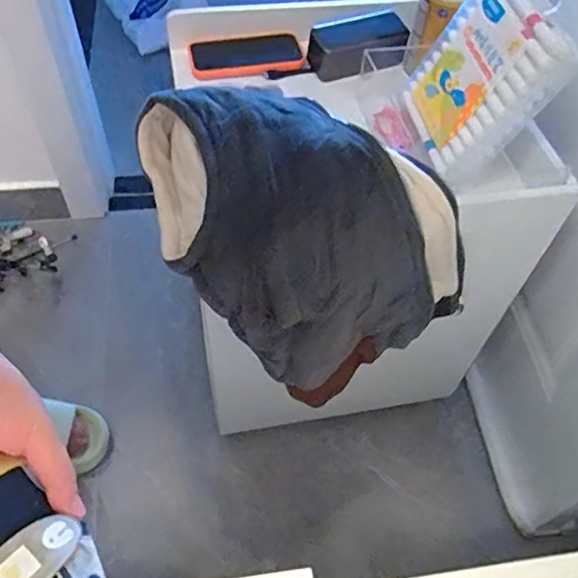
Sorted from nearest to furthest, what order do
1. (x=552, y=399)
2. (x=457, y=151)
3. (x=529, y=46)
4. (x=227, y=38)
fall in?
(x=529, y=46) < (x=457, y=151) < (x=227, y=38) < (x=552, y=399)

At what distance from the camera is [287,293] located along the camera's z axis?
0.485m

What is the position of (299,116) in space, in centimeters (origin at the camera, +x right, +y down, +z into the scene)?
(1.0, -16.4, 53.7)

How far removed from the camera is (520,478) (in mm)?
894

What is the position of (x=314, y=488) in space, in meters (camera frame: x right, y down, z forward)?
(0.041, 0.319, 0.904)

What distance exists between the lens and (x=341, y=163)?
0.499 metres

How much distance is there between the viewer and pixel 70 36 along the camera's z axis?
95.9 cm

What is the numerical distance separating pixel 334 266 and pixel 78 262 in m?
0.788

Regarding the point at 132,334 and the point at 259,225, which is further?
the point at 132,334

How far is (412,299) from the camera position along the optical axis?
21.13 inches

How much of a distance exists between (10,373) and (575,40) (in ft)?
1.745

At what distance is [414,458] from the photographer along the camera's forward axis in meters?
0.922

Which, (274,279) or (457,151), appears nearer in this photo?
(274,279)

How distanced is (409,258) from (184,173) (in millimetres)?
221

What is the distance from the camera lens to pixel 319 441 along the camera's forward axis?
925mm

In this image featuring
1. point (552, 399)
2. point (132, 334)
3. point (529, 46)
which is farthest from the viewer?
point (132, 334)

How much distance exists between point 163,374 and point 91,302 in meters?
0.217

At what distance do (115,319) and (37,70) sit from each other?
0.447 metres

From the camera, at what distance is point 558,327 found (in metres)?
0.825

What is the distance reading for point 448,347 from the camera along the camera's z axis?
0.895m

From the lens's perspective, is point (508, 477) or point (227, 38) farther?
point (508, 477)

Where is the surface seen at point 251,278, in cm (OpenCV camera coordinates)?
(-3.2, -0.9, 48.2)

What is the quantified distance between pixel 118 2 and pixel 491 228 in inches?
53.82
